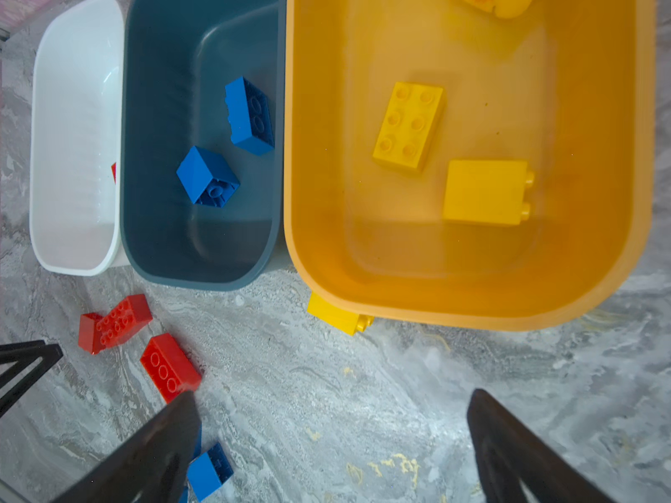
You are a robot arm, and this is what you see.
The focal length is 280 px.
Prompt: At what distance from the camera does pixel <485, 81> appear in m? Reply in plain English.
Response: About 0.184 meters from the camera.

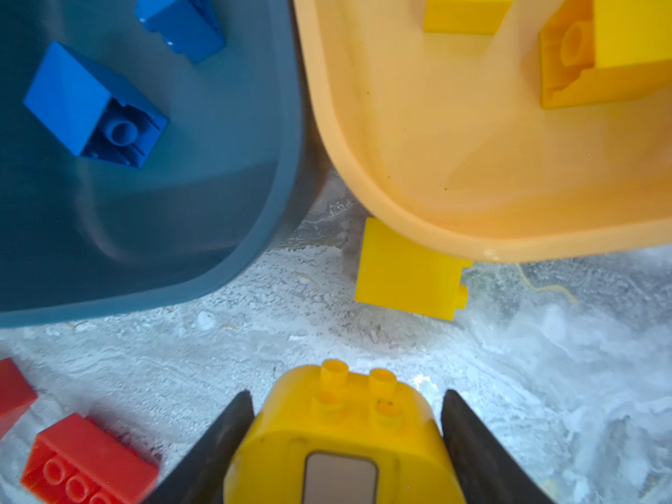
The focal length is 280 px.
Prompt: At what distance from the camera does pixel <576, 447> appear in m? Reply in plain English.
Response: About 0.129 meters from the camera.

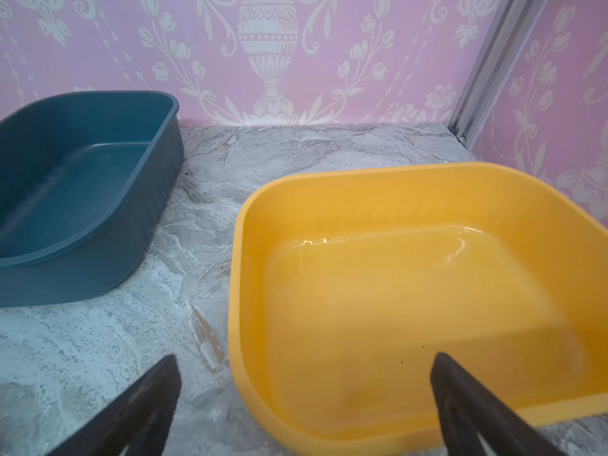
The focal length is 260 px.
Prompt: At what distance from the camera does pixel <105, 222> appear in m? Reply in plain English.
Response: About 0.171 meters from the camera.

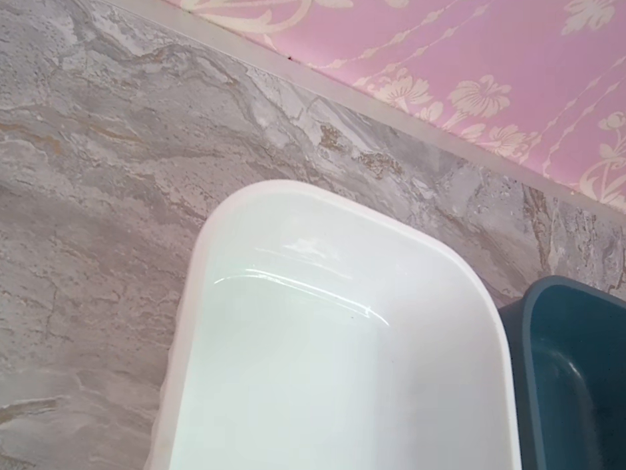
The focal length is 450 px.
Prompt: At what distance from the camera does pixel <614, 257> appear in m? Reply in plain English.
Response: About 0.459 meters from the camera.

